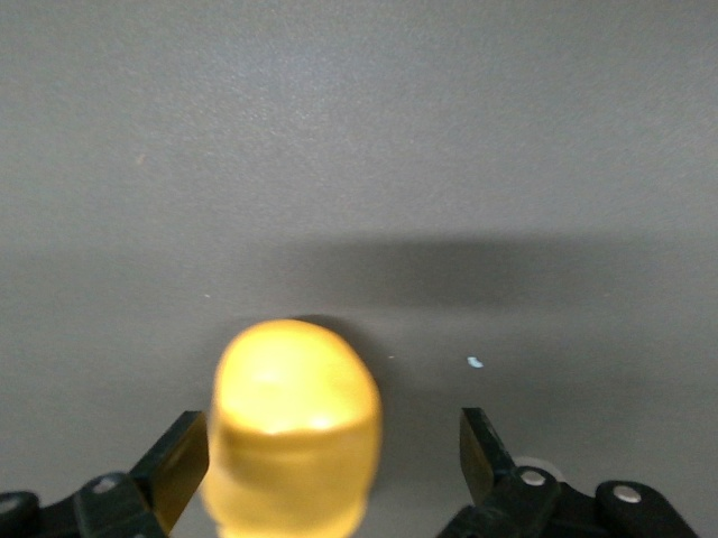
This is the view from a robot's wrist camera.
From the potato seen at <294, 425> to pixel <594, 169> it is 14.7 cm.
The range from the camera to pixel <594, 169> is 16.8 cm.
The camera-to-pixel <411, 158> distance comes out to 17.0 cm.
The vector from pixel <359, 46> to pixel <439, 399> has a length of 14.6 cm.
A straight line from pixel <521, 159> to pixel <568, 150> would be 1.8 cm long.
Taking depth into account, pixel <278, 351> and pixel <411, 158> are 8.9 cm apart.
